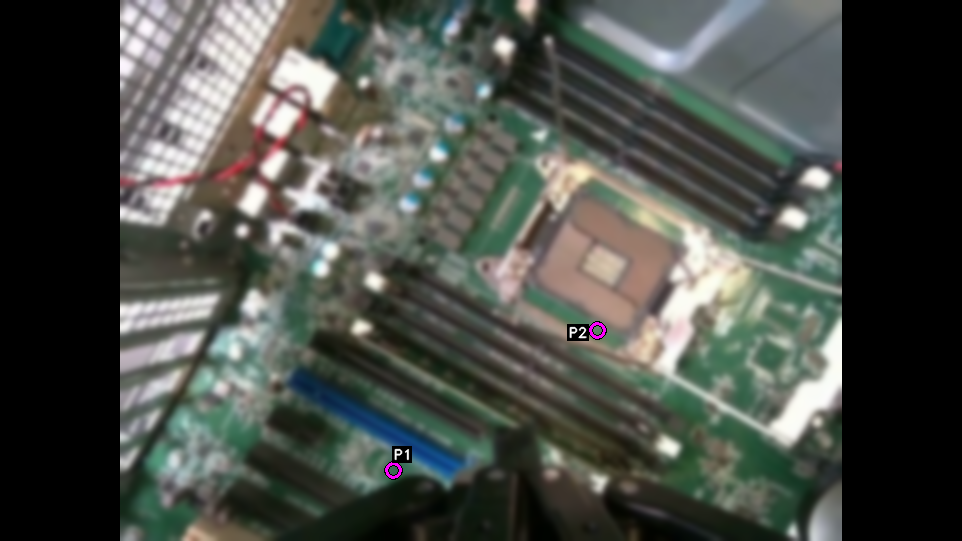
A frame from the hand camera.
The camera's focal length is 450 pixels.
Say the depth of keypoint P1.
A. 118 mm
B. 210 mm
B.
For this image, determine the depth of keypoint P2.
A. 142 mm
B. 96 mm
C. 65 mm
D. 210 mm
D.
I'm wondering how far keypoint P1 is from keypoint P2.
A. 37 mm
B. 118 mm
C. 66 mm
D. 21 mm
B.
